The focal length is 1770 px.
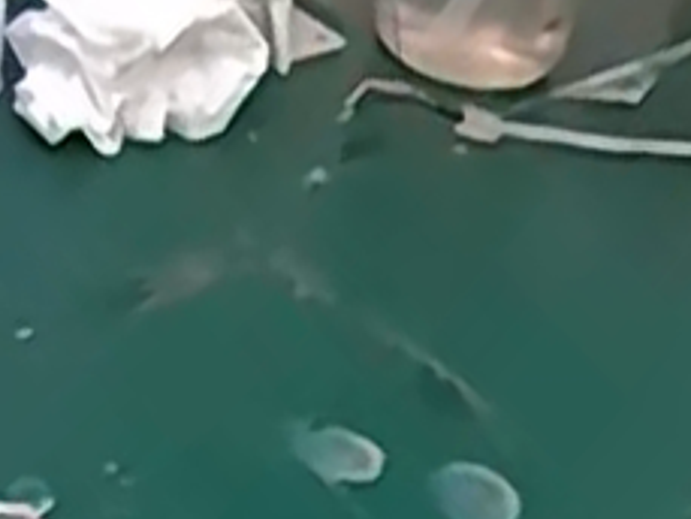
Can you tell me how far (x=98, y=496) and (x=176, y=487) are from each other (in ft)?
0.075

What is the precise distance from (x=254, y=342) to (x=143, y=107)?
11.4cm

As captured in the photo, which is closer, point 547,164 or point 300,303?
point 300,303

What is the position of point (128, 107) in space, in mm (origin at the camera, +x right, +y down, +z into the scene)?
(-73, -51, 592)

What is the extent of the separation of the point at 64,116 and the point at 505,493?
0.653 feet

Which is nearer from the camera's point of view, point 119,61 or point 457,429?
point 457,429

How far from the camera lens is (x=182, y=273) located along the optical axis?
0.542 metres

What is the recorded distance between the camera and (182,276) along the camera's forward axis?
0.542 meters

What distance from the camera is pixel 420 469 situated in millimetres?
492

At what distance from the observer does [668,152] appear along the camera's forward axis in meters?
0.649

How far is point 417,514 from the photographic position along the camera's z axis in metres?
0.479

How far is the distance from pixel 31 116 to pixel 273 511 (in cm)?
18.2

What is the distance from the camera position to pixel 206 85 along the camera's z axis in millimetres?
601

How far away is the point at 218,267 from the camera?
0.547 metres

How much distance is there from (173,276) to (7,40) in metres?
0.118

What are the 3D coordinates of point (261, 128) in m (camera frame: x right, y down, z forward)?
(-0.029, -0.046, 0.613)

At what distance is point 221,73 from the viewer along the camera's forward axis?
0.602m

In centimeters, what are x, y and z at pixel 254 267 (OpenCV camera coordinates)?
(-2.8, 0.2, 55.0)

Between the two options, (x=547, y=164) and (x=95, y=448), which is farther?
(x=547, y=164)

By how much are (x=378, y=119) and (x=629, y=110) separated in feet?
0.381

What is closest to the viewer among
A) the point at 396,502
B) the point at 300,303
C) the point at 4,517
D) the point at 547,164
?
the point at 4,517

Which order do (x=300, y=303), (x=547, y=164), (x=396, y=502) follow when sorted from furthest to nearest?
(x=547, y=164) > (x=300, y=303) > (x=396, y=502)

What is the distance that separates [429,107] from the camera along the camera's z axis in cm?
62.4
